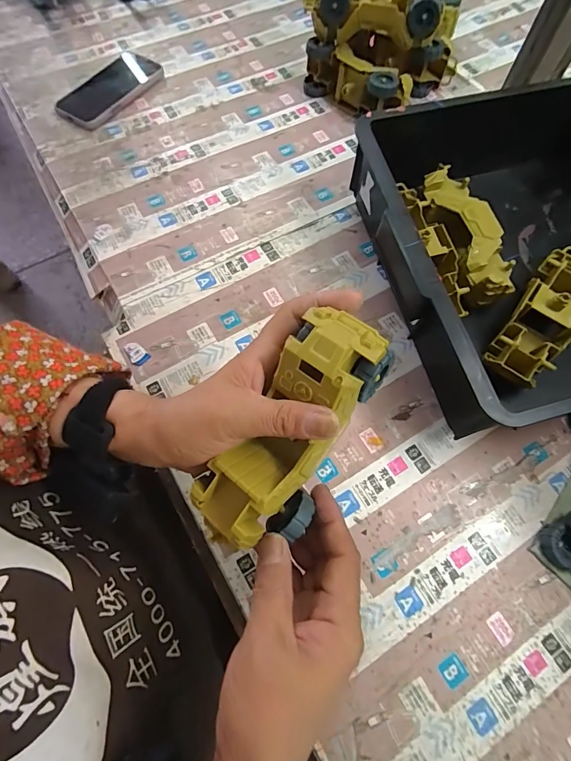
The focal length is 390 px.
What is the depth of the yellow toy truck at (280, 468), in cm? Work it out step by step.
Edges: (360, 320), (215, 536)
Real size ~ 16.9 cm
Apparent size = sqrt((360 - 215)**2 + (536 - 320)**2) = 260 px
Distance = focal length * real size / apparent size = 390 * 16.9 / 260 = 25.3 cm
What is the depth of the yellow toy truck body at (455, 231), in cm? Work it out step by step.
Edges: (430, 172), (495, 300)
Real size ~ 15.9 cm
Apparent size = sqrt((495 - 430)**2 + (300 - 172)**2) = 144 px
Distance = focal length * real size / apparent size = 390 * 15.9 / 144 = 43.1 cm
